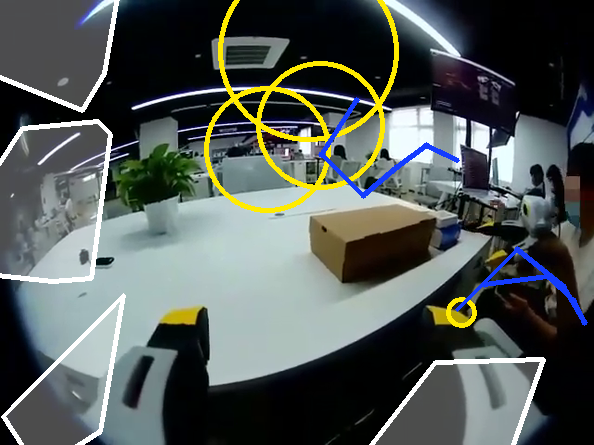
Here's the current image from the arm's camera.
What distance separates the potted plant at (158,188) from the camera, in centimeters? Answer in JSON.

{"value_cm": 53}

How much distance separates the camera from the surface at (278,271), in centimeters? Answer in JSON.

{"value_cm": 41}

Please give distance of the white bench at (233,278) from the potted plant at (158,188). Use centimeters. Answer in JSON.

{"value_cm": 47}

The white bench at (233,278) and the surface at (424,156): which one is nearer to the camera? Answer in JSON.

{"value": "white bench at (233,278)"}

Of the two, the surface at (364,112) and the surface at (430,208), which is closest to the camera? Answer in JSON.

{"value": "surface at (430,208)"}

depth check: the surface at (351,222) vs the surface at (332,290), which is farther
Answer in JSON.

{"value": "surface at (351,222)"}

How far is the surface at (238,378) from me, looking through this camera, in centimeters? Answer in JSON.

{"value_cm": 17}

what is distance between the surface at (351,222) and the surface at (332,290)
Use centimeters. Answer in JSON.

{"value_cm": 15}

